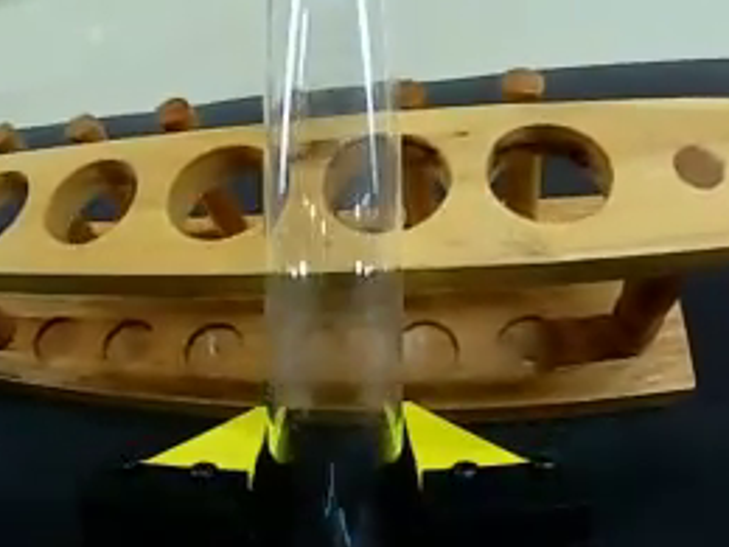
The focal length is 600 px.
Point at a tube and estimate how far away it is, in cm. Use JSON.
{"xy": [329, 88], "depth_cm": 9.1}
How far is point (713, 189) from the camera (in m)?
0.089
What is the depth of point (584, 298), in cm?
15.4
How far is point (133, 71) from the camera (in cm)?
167.8
